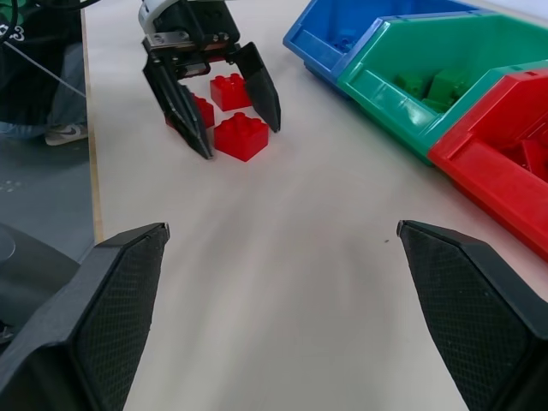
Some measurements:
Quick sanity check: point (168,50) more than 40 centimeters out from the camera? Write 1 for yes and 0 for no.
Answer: 0
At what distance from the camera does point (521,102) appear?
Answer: 21.2 centimeters
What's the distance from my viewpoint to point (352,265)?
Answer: 18.6 centimeters
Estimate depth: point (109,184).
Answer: 22.9 centimeters
